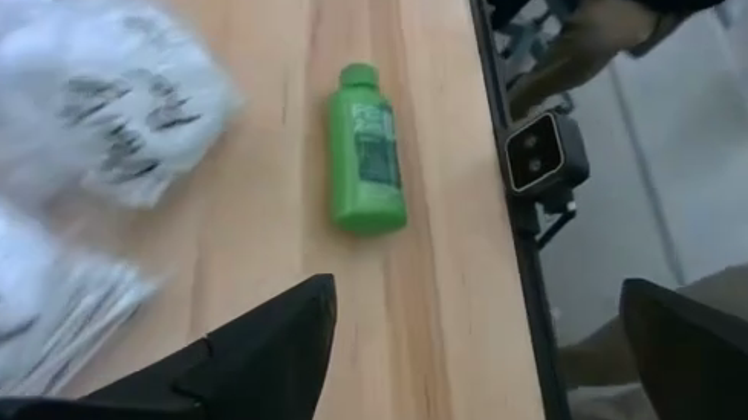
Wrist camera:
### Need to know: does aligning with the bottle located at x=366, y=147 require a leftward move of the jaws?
Yes.

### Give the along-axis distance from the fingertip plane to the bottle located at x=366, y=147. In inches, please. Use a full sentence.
Projected onto the approach axis, the distance from the fingertips to the bottle located at x=366, y=147 comes to 6.0 inches.

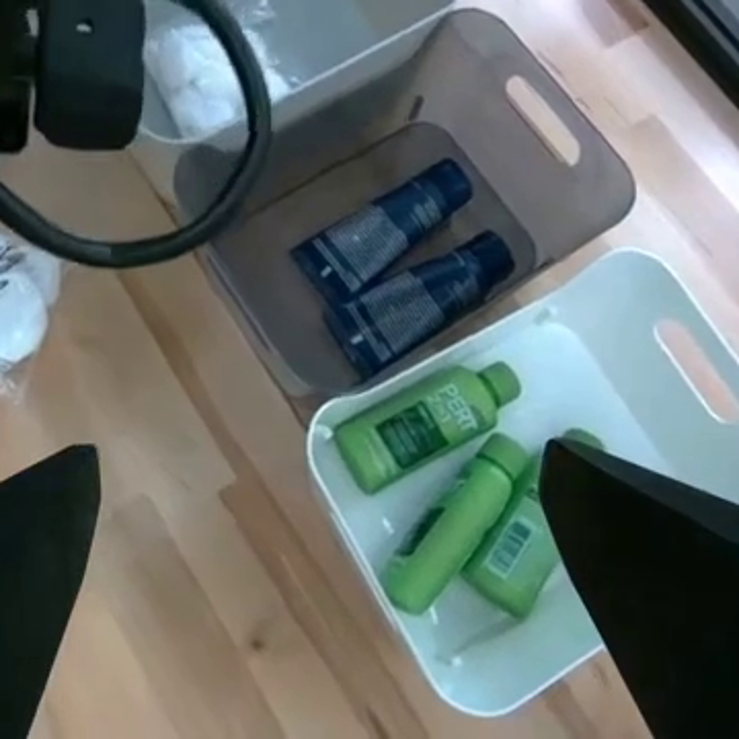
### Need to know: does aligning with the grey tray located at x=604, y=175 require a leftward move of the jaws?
No.

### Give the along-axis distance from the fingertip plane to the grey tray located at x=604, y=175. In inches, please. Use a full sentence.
Projected onto the approach axis, the distance from the fingertips to the grey tray located at x=604, y=175 comes to 9.8 inches.

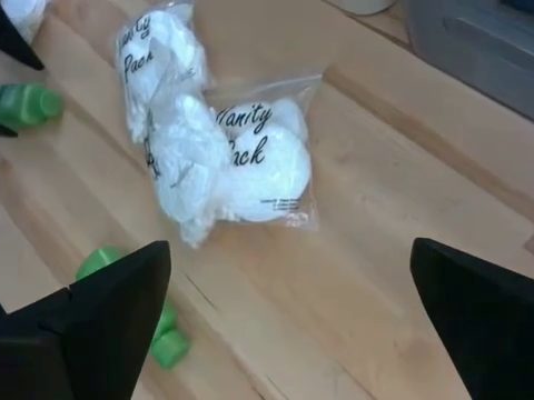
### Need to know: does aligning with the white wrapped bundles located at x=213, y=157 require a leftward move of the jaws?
Yes.

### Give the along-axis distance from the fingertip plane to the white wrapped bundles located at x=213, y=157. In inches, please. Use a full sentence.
Projected onto the approach axis, the distance from the fingertips to the white wrapped bundles located at x=213, y=157 comes to 4.2 inches.

